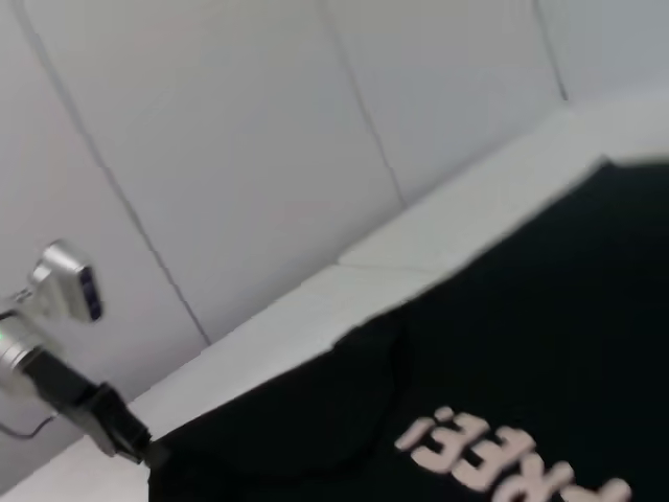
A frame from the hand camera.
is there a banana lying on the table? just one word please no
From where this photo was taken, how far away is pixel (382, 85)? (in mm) 1009 millimeters
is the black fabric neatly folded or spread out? spread out
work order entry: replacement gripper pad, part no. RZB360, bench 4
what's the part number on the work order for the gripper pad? the part number is RZB360.
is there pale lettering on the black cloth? yes, there are pale pinkish letters on it.
